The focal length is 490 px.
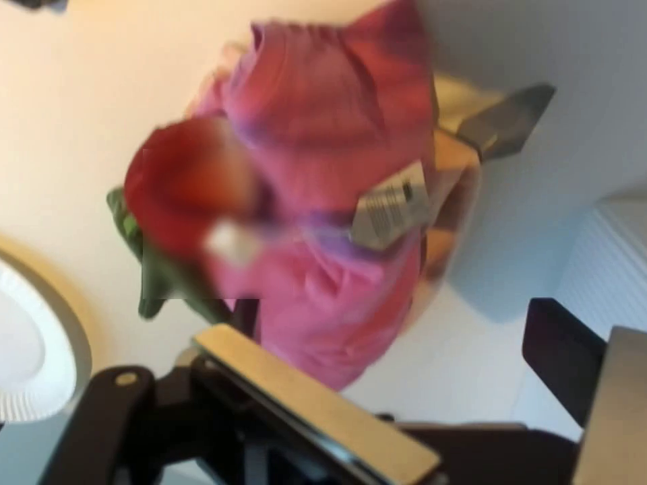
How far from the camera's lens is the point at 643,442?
84 mm

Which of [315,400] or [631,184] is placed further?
[631,184]

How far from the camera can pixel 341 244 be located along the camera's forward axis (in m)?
0.274

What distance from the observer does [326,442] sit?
79 mm

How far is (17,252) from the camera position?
1.354 feet

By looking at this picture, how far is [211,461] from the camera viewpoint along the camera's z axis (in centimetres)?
10.9

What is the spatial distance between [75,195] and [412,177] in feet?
0.868

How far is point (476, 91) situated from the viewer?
1.067ft

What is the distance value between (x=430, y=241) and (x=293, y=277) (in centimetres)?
14.3

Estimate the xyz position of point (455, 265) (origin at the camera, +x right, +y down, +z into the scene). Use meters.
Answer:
(0.105, 0.019, 0.399)

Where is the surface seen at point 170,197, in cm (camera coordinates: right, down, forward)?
(-8.3, -2.4, 26.5)

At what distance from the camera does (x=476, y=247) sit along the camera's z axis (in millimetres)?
389

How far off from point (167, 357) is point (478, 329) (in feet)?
0.949

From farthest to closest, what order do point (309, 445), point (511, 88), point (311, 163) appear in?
1. point (511, 88)
2. point (311, 163)
3. point (309, 445)

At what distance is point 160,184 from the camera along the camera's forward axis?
264 mm

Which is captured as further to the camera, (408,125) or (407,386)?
(407,386)

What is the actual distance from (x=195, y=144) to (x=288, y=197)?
0.059 m

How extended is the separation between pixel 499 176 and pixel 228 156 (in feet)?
0.649

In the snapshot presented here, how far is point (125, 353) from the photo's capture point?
0.472m

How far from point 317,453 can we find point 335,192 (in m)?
0.195

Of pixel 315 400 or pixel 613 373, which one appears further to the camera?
pixel 613 373

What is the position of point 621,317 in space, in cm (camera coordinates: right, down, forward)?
(18.0, 4.6, 30.9)

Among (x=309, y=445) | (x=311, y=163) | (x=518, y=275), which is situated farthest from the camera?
(x=518, y=275)
